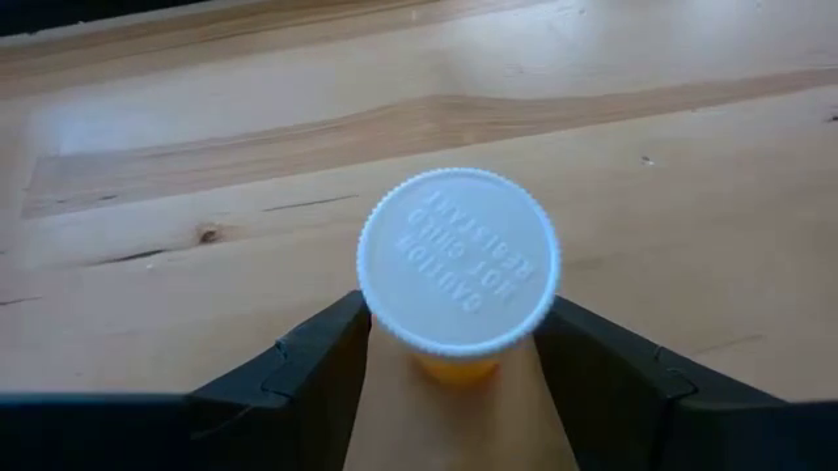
Operator: Looking at the wrist camera feed, what's the up/down separation between the orange bottle at [458, 267] and the gripper's pointing line in centimeters? A rough figure will do.
Robot: 3 cm up
